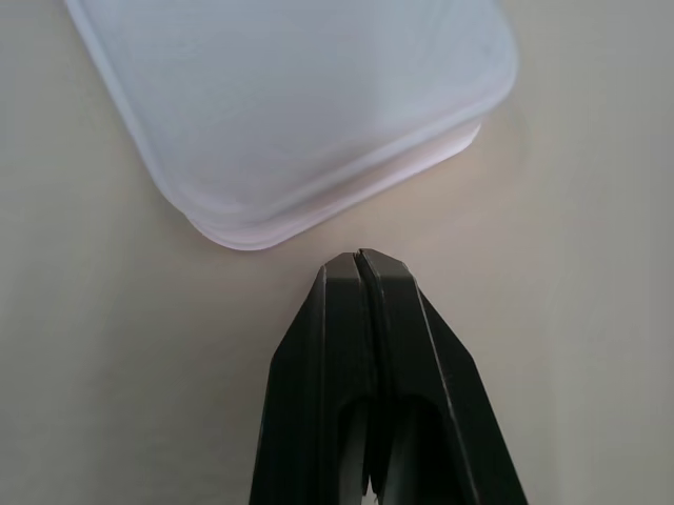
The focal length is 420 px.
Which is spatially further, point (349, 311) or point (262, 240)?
point (262, 240)

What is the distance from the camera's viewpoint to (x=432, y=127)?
95 millimetres

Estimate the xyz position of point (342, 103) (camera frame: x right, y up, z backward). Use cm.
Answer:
(0.3, 3.4, -9.4)

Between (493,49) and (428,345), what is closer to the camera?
(428,345)

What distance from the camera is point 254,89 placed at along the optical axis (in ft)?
0.306

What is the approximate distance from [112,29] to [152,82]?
0.060 feet

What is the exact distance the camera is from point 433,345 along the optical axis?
63 millimetres

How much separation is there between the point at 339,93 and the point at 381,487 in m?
0.079

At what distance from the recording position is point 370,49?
0.097 m

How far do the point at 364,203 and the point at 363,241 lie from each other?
0.011 m

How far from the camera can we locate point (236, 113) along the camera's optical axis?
9.2 cm

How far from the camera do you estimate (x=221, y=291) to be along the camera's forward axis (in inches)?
3.93

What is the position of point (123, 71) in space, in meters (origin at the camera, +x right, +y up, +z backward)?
(-0.048, 0.042, -0.095)

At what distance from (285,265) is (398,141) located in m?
0.040

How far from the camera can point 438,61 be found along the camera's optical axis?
98mm

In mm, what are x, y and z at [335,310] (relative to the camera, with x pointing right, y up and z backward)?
(1, -9, -66)

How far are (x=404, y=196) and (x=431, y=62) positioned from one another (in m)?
0.033

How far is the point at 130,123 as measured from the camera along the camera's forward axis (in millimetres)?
93

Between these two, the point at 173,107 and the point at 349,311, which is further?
the point at 173,107

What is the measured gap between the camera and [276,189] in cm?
8.8

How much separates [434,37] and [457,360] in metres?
0.077
